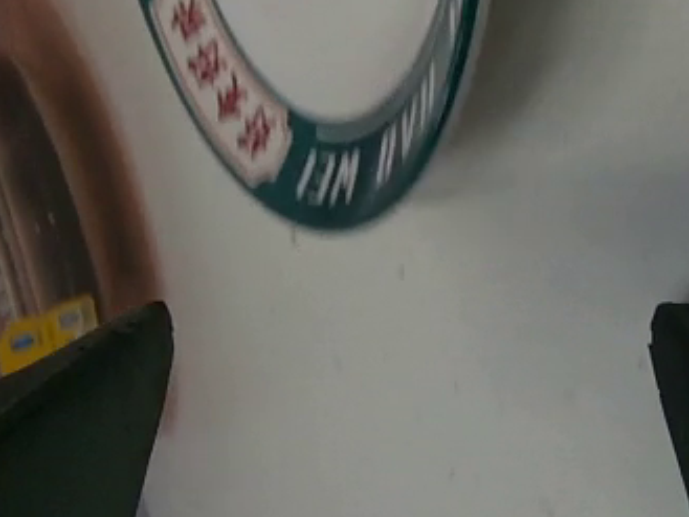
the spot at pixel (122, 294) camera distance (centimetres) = 47
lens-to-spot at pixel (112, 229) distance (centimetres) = 47
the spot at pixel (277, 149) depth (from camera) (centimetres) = 23
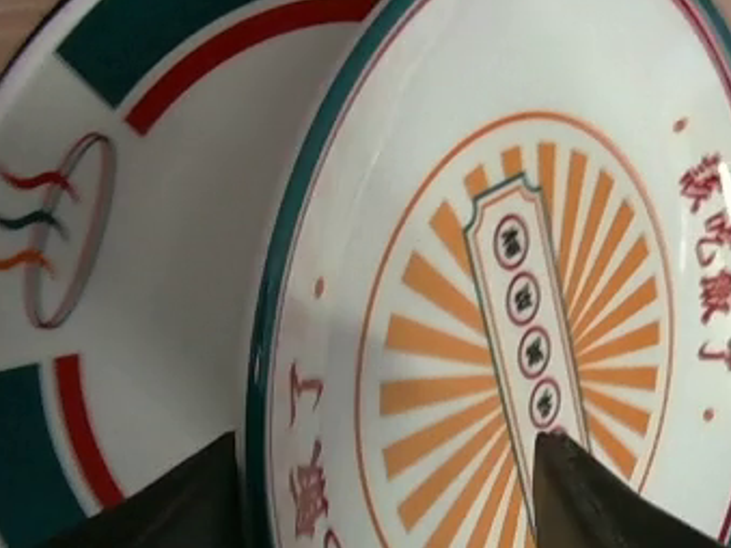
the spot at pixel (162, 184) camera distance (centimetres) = 19
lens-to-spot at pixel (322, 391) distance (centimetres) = 13
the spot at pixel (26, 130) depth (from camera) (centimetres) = 17
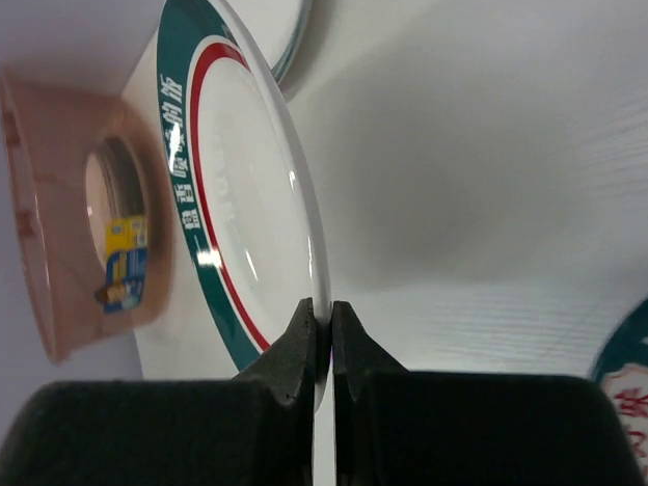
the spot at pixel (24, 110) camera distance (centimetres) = 48
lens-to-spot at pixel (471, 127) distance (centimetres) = 21
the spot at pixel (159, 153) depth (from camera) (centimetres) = 56
